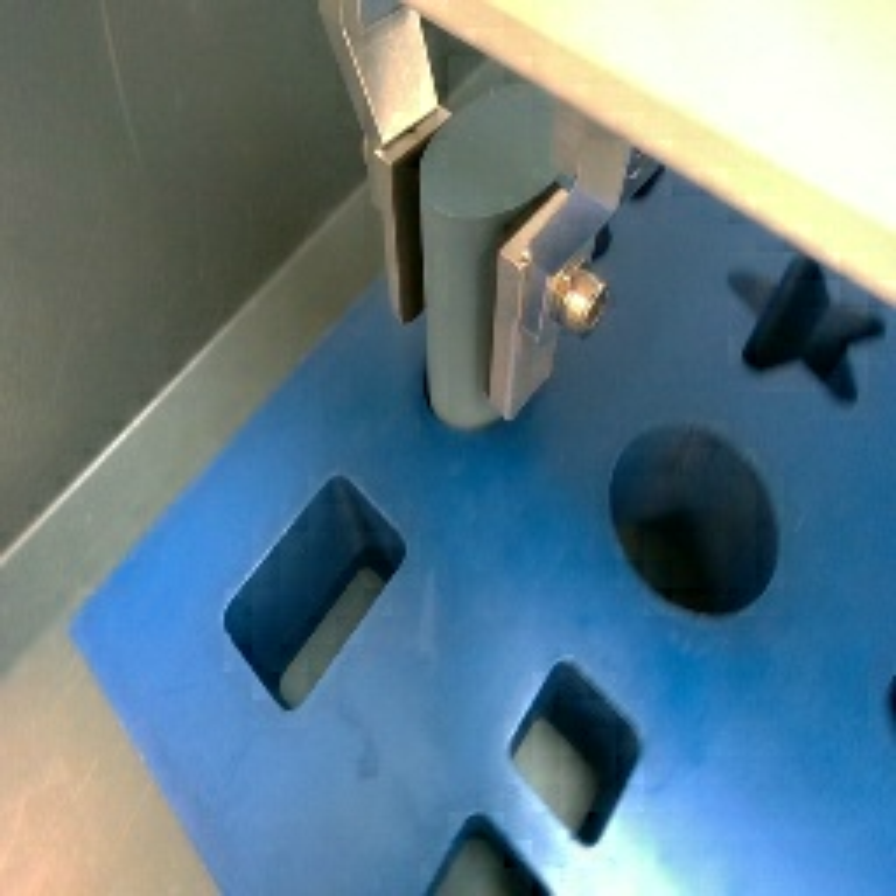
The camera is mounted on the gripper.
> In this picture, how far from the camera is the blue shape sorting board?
It's 11.9 centimeters away.
